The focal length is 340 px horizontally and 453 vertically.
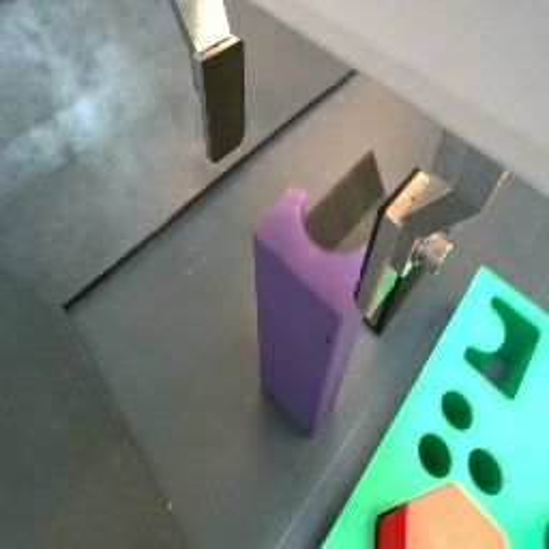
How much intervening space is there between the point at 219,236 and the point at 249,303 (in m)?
0.073

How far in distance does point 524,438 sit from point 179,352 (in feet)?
0.883

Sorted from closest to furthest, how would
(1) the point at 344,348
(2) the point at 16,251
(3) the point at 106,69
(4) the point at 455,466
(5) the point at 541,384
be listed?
(1) the point at 344,348
(4) the point at 455,466
(5) the point at 541,384
(2) the point at 16,251
(3) the point at 106,69

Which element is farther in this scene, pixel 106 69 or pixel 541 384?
pixel 106 69

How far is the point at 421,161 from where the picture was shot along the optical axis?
422 millimetres

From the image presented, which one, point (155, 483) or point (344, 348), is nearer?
point (344, 348)

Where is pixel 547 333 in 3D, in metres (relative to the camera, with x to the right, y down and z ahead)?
(0.217, 0.033, 0.258)

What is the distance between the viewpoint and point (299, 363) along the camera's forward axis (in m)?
0.214

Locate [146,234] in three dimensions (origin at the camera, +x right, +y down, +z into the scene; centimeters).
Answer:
(-12.9, -3.4, 35.7)

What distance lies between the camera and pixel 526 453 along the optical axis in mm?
220

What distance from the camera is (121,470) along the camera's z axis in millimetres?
242

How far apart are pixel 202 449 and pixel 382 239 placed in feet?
0.701

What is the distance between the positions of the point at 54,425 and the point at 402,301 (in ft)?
0.986

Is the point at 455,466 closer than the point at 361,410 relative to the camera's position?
Yes

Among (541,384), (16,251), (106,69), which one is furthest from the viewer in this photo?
(106,69)

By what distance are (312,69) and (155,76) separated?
21.9cm

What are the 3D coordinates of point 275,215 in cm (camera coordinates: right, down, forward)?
(0.4, -2.4, 17.9)

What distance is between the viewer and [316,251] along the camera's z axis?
168 mm

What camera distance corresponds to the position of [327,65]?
483mm

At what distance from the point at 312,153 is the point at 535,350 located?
0.919 ft

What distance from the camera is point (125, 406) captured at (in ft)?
0.939

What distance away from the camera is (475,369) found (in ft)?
0.889

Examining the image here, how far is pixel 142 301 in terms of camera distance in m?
0.332
